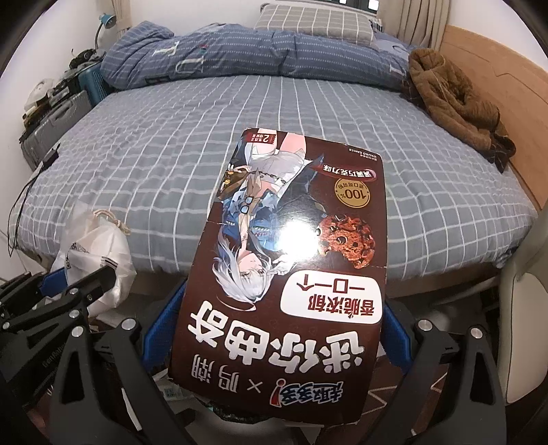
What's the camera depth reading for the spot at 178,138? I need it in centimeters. 40.2
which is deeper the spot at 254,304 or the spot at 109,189 spot at 109,189
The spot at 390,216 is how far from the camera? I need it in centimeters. 29.4
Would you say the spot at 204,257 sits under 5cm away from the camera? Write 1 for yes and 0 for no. 0
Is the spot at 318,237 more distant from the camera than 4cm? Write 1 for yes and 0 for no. 1
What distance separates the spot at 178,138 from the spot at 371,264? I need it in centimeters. 45.8
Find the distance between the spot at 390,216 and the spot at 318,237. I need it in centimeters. 25.4
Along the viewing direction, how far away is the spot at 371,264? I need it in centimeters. 8.8
